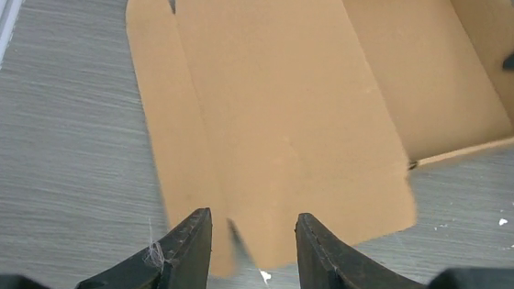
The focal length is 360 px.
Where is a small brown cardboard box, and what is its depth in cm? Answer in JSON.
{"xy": [301, 78], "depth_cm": 36.4}
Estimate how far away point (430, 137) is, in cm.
42.1
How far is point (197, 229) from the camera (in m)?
0.120
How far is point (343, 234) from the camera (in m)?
0.328
